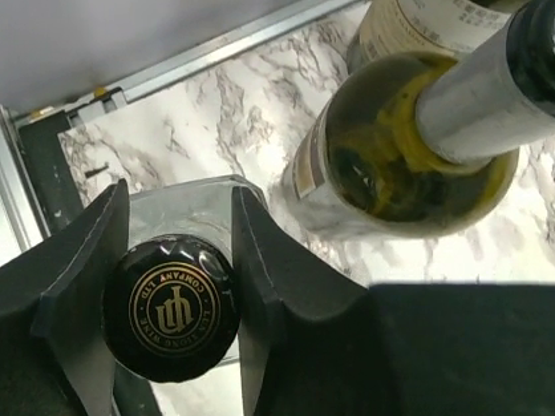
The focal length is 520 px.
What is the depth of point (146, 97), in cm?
40.4
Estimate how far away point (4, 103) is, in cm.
40.8
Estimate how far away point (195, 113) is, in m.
0.399
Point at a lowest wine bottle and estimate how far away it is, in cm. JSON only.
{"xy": [409, 152], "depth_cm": 17.3}
